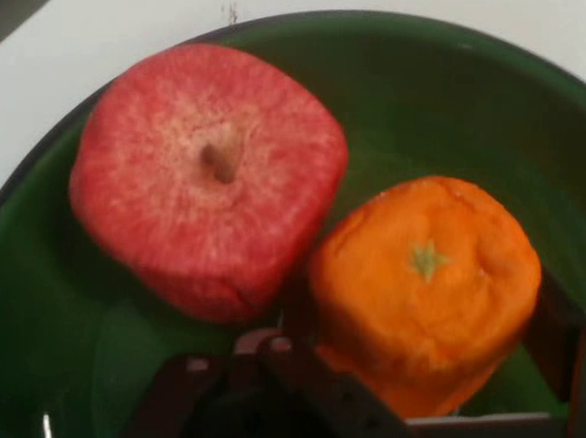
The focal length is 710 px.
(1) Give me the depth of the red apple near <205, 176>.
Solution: 178 mm
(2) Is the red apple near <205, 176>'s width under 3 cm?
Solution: nope
